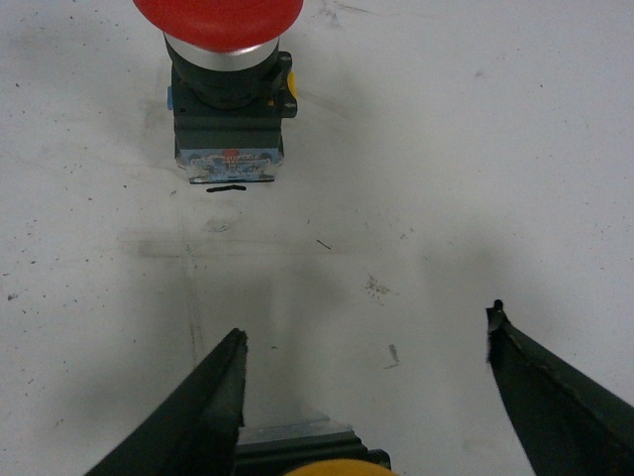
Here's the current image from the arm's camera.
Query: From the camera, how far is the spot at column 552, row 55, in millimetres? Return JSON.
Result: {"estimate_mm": 205}
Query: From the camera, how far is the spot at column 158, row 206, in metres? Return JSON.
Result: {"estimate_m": 0.142}
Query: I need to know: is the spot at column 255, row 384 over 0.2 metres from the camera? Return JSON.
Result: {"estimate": false}
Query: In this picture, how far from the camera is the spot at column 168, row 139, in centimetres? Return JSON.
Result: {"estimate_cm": 15.1}
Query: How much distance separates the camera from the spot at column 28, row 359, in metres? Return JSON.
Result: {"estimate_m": 0.120}
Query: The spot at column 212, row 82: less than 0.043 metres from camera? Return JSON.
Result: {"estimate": false}
